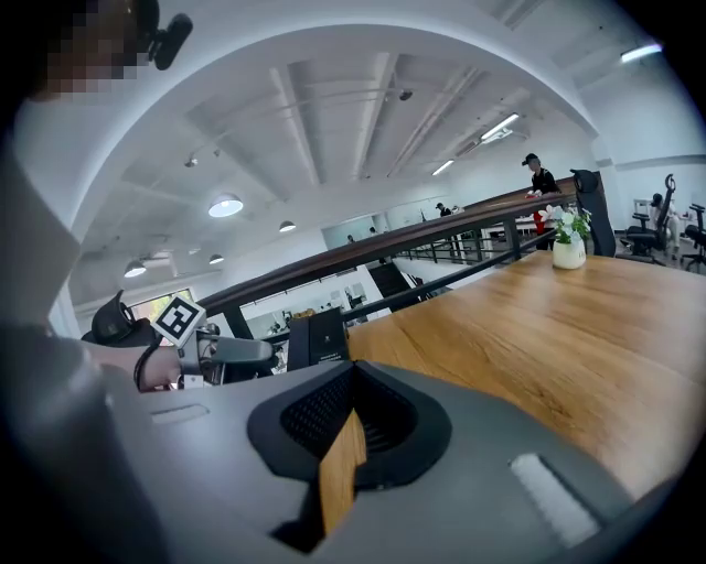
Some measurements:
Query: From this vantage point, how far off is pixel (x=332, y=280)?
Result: That's 602.6cm.
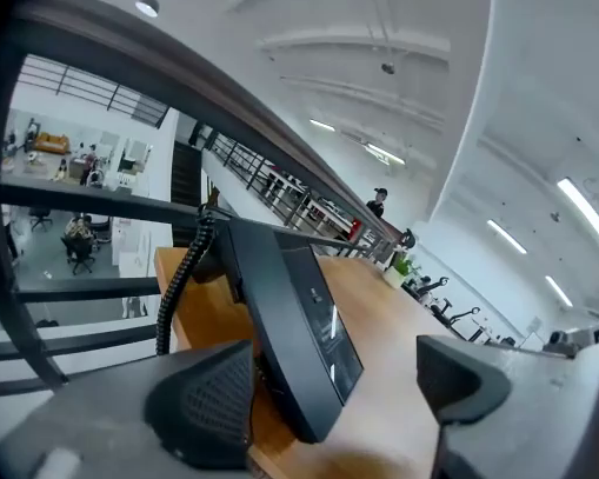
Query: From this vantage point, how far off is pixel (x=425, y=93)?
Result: That's 207.4cm.
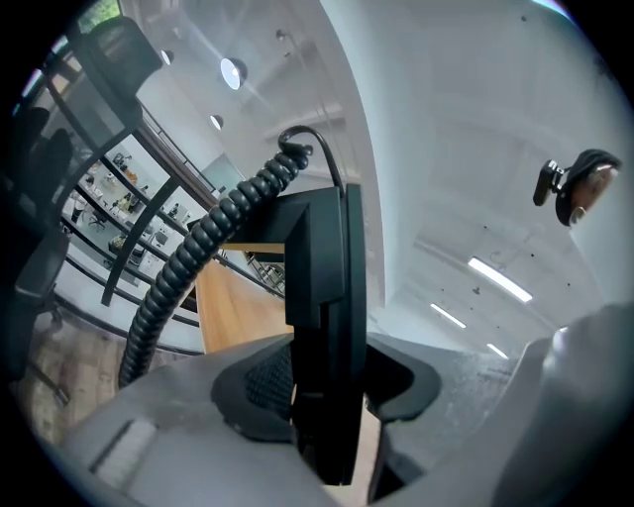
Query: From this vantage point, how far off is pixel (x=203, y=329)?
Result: That's 28.4cm.
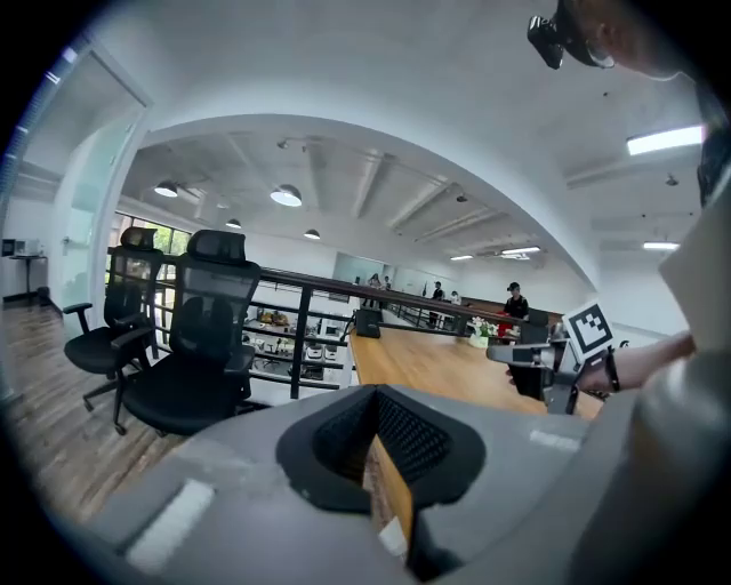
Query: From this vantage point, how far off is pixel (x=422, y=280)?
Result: That's 681.4cm.
